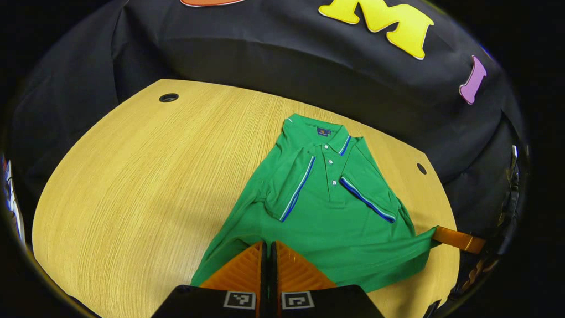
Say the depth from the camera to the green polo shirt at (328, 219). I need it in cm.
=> Depth: 24.6cm.
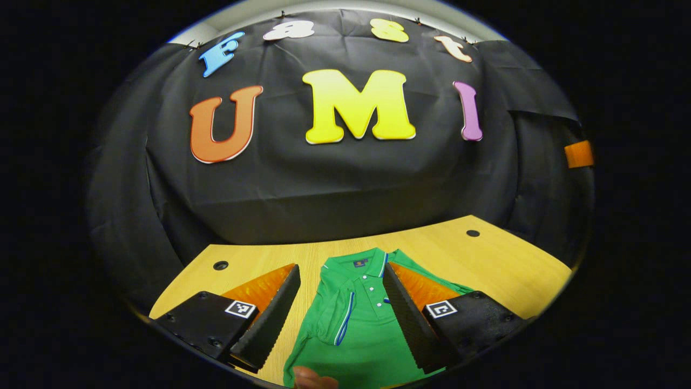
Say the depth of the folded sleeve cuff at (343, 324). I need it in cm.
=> Depth: 21.5cm.
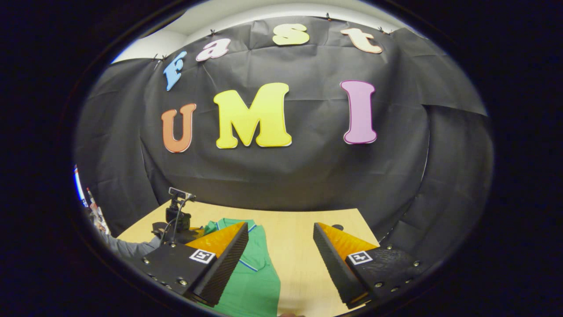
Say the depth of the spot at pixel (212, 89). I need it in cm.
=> Depth: 59.0cm.
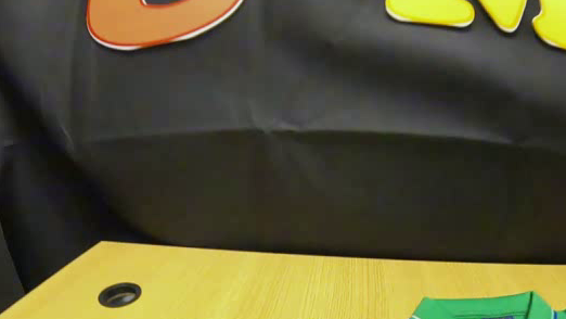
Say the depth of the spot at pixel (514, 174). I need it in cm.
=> Depth: 36.8cm.
